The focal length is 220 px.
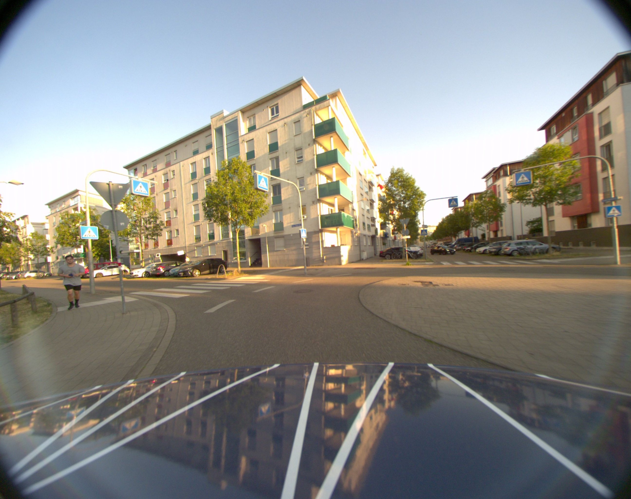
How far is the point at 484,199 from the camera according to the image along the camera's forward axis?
31833 mm

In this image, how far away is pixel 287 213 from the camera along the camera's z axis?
22788 millimetres

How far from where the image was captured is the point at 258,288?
1094 cm

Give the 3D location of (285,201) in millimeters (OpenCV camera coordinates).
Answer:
(-3238, -5166, 22828)

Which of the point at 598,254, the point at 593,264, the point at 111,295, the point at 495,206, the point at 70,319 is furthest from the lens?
the point at 495,206

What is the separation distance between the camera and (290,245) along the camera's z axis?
22721 millimetres

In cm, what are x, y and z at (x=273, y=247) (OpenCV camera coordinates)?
(-459, -45, 2379)

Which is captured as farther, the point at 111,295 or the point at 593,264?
the point at 593,264

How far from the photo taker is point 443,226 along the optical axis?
64.5m

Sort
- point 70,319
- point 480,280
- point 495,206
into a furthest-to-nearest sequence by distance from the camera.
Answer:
point 495,206 > point 480,280 > point 70,319

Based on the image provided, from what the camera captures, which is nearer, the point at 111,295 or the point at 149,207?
the point at 111,295

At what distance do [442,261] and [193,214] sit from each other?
30424 millimetres

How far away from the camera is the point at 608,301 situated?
17.8ft

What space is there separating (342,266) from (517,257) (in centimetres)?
1524

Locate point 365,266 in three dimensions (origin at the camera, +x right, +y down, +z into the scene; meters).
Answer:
(4.13, 1.21, 18.89)

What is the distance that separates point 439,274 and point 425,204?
34.3 feet

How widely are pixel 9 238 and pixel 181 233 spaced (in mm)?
21767

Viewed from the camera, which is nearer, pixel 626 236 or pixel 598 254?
pixel 598 254

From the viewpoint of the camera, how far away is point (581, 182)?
67.2ft

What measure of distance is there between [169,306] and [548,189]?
78.7ft

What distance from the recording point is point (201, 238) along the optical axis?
29298 millimetres

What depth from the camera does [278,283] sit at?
12.4 m

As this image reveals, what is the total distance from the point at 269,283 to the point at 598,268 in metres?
17.4
